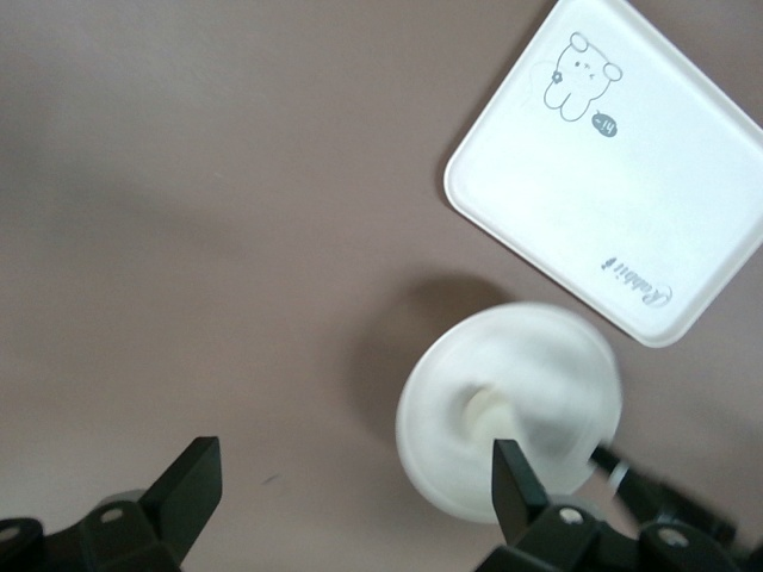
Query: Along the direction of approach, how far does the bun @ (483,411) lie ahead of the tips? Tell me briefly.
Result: Still 30.8 centimetres.
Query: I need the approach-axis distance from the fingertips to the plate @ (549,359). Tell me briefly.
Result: Around 30.8 centimetres to go.
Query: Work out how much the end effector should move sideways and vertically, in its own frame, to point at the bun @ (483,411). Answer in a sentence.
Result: Go 11.2 centimetres right and 9.0 centimetres down.
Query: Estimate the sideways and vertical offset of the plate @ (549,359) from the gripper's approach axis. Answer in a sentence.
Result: It's 17.8 centimetres right and 3.5 centimetres down.
